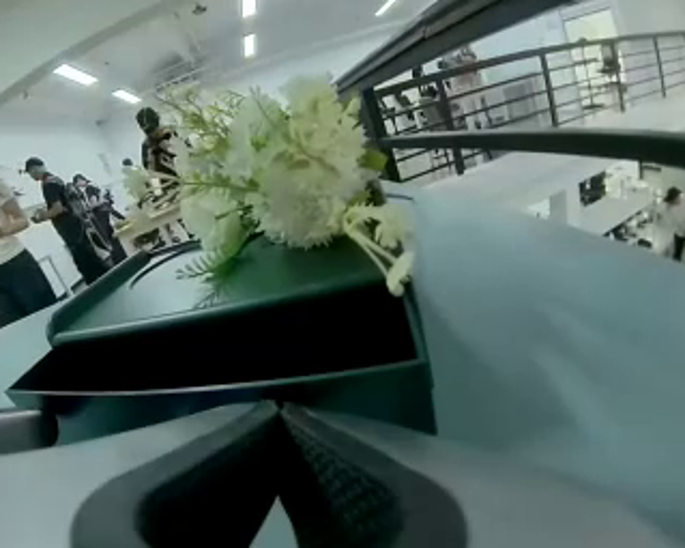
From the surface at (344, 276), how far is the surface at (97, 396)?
5.0 in.

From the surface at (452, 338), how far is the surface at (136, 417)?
6.6 in.

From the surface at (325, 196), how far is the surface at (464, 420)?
4.7 in.

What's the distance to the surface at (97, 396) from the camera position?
4.7 in.

